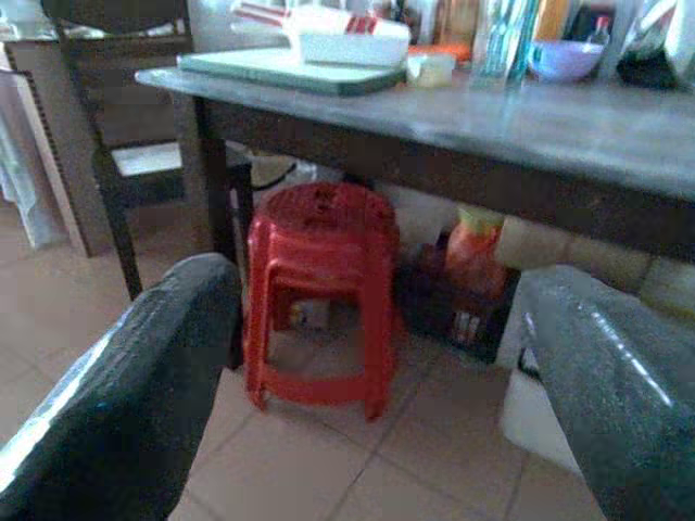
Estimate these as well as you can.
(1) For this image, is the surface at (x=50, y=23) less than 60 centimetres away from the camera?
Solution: No.
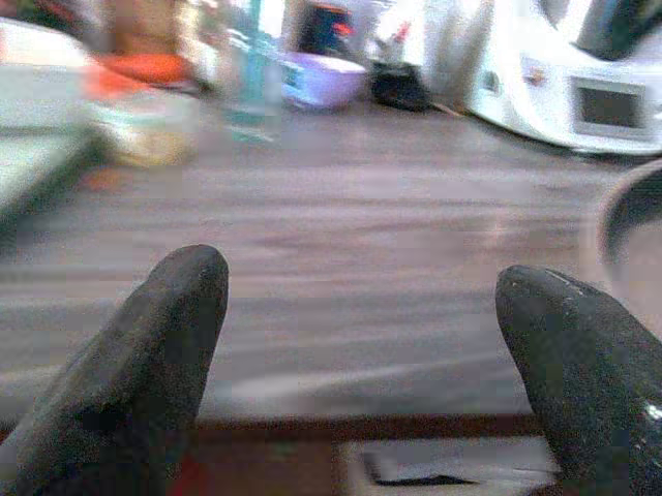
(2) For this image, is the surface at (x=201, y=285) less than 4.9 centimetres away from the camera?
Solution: No.
